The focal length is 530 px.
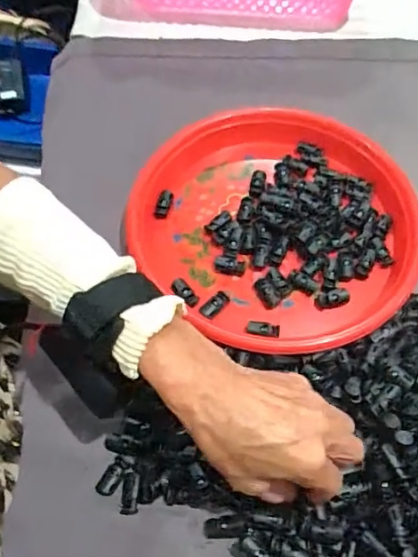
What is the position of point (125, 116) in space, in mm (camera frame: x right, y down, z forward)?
(-95, -185, 622)

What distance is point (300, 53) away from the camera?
0.611 metres

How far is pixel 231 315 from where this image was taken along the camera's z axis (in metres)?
0.443

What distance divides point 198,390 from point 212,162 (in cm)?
29.2

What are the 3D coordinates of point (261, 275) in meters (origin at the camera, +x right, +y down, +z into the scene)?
(0.046, -0.001, 0.459)

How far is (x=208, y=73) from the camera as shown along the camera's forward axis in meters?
0.606

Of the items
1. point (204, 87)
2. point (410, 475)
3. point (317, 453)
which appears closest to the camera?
point (317, 453)

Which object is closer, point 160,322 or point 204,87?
point 160,322

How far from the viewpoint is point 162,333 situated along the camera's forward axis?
0.309m

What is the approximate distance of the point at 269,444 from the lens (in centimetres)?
29.2

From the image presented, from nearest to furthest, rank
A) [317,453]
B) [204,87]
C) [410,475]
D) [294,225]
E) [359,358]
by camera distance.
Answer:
[317,453], [410,475], [359,358], [294,225], [204,87]

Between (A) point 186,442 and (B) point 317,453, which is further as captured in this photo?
(A) point 186,442

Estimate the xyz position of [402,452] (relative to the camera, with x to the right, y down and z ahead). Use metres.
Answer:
(0.135, 0.122, 0.356)

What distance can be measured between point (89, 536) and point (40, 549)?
0.106 ft

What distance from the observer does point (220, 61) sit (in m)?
0.607

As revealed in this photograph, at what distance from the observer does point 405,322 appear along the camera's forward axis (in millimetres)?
419

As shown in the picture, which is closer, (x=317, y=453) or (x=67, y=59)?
(x=317, y=453)

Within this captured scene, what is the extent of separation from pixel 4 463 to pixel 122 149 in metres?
0.396

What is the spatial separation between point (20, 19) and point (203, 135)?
706 millimetres

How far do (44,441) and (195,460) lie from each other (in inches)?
4.51

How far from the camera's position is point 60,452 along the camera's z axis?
38.7 centimetres

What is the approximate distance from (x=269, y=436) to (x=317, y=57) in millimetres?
474

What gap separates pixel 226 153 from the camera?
1.742 ft
